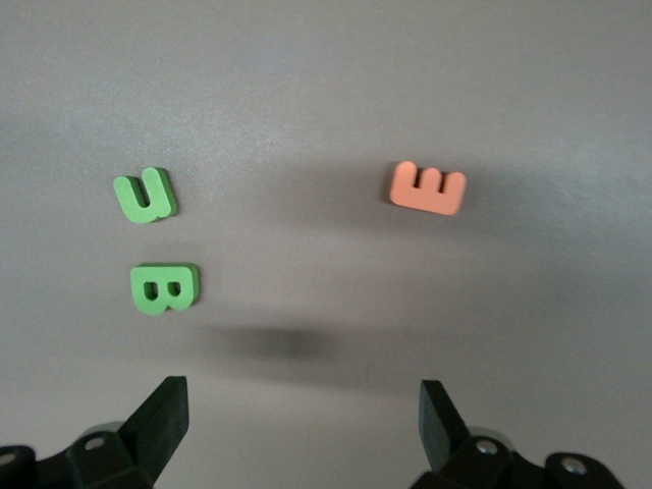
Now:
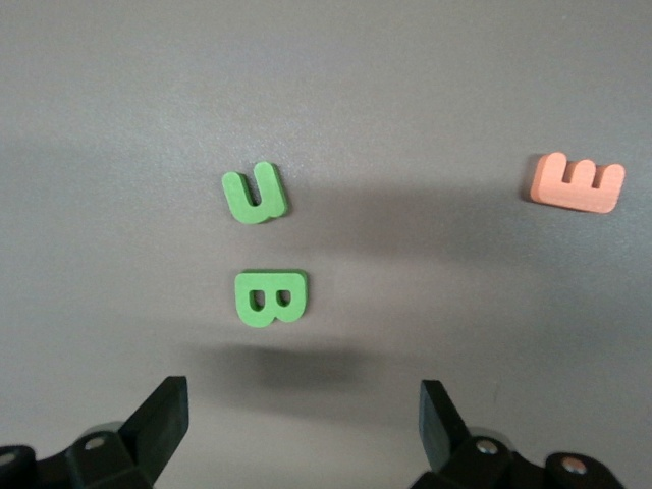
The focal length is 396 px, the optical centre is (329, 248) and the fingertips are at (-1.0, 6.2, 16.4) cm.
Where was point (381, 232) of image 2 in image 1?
[260, 230]
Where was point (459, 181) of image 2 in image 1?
[329, 184]
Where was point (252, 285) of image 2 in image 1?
[146, 277]
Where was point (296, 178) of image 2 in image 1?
[184, 181]
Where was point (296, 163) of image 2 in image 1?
[183, 168]
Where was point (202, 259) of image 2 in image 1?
[100, 254]
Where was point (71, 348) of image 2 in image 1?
out of view
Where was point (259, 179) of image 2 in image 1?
[147, 183]
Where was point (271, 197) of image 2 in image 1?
[159, 199]
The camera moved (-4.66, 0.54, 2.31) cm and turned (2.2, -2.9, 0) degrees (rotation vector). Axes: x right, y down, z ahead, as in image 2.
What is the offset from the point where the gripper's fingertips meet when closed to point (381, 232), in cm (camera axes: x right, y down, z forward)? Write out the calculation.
In image 1: (260, 230)
Lens distortion: small
Corrected for the turn = (260, 230) rotated by (-2.2, 2.9, 0) degrees = (281, 245)
Shift in x = 281 - 381 = -100 px
Pixels from centre = 281 - 329 = -48 px
Depth = (focal length * move right - pixels from centre * move ahead) / shift = (396 * (-4.66) - (-48) * 2.31) / (-100) = (-1845.36 - (-110.88)) / (-100) = -1734.48 / (-100) = 17.3 cm
Right of the camera = (x - centre x) * depth / focal length = (381 - 329) * 17.3 / 396 = 2.3 cm
Down from the camera = (y - centre y) * depth / focal length = (232 - 248) * 17.3 / 396 = -0.7 cm
Offset = (right, down, depth) - fingertips = (2.3, -0.7, 17.3) - (-1.0, 6.2, 16.4) = (3.3, -6.9, 0.9) cm
Between the fingers? no
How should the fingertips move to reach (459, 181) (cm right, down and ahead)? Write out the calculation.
In image 1: (329, 184)
Lens distortion: small
Corrected for the turn = (329, 184) rotated by (-2.2, 2.9, 0) degrees = (349, 199)
Shift in x = 349 - 459 = -110 px
Pixels from centre = 349 - 329 = 20 px
Depth = (focal length * move right - pixels from centre * move ahead) / shift = (396 * (-4.66) - 20 * 2.31) / (-110) = (-1845.36 - 46.2) / (-110) = -1891.56 / (-110) = 17.2 cm
Right of the camera = (x - centre x) * depth / focal length = (459 - 329) * 17.2 / 396 = 5.6 cm
Down from the camera = (y - centre y) * depth / focal length = (181 - 248) * 17.2 / 396 = -2.9 cm
Offset = (right, down, depth) - fingertips = (5.6, -2.9, 17.2) - (-1.0, 6.2, 16.4) = (6.6, -9.1, 0.8) cm
Between the fingers? no
